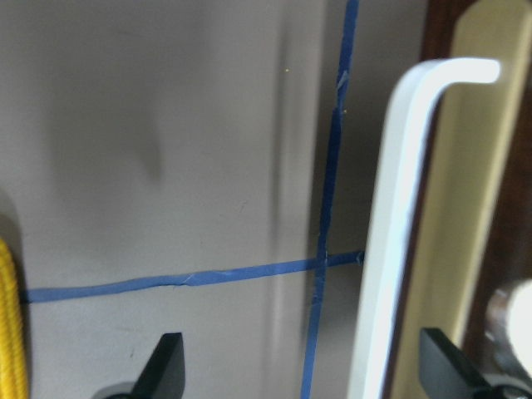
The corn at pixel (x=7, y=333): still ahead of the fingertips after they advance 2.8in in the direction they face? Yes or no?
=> no
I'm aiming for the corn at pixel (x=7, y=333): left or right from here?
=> Looks like left.
